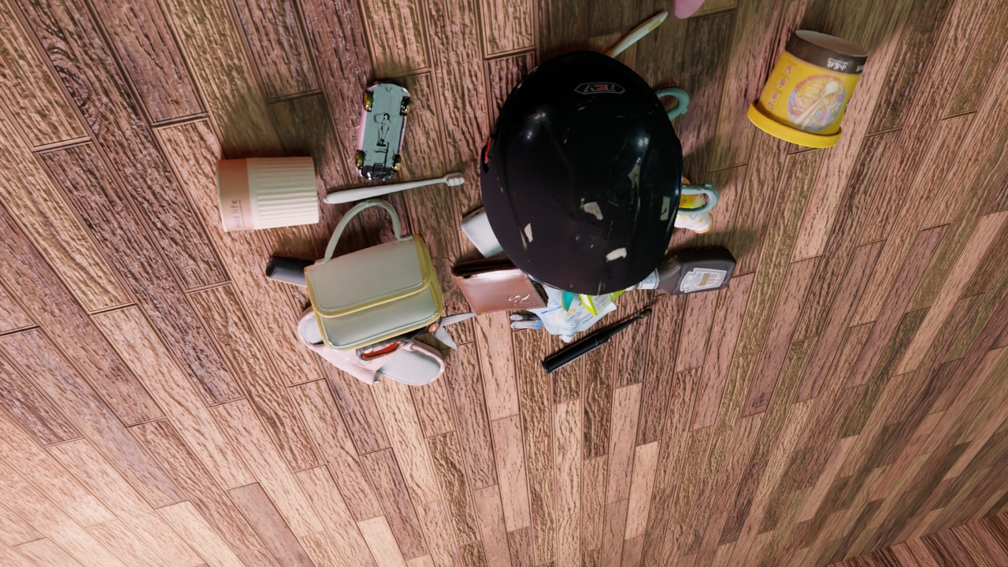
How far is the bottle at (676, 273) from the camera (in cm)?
116.3
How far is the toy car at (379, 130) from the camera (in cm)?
84.4
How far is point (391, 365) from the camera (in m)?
1.081
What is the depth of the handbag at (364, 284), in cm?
93.0
